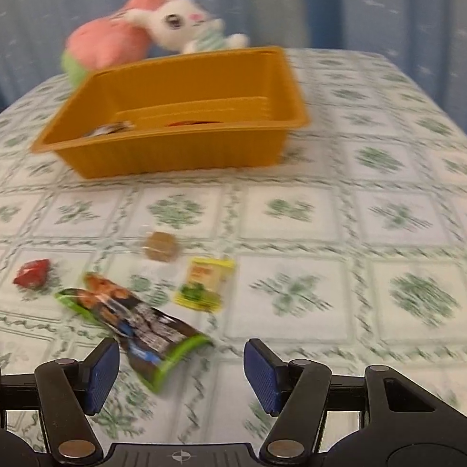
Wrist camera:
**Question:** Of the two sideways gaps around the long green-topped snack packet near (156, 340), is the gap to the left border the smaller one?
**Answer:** Yes

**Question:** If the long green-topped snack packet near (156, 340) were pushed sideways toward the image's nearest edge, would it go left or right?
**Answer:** Left

